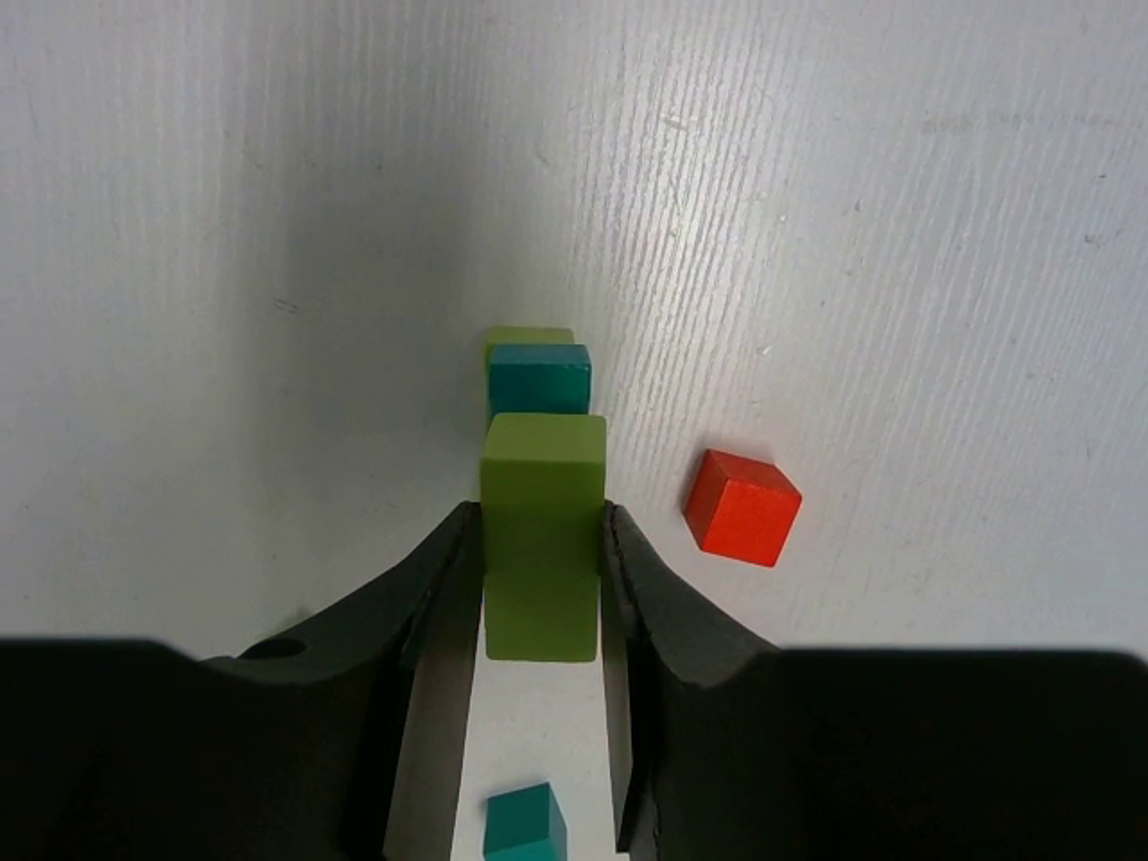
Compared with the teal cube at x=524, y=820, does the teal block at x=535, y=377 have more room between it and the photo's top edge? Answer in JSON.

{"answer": "no"}

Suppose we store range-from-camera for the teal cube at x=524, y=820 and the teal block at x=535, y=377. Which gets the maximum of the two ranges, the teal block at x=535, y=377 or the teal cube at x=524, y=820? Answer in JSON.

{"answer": "the teal cube"}

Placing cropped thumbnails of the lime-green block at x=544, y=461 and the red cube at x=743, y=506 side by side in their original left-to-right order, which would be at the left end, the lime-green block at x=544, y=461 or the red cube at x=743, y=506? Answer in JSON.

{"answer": "the lime-green block"}

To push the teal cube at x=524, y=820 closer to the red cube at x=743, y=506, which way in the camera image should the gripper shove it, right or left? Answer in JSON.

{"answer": "right"}

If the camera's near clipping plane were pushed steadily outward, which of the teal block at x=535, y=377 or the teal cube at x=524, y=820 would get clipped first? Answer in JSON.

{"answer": "the teal block"}

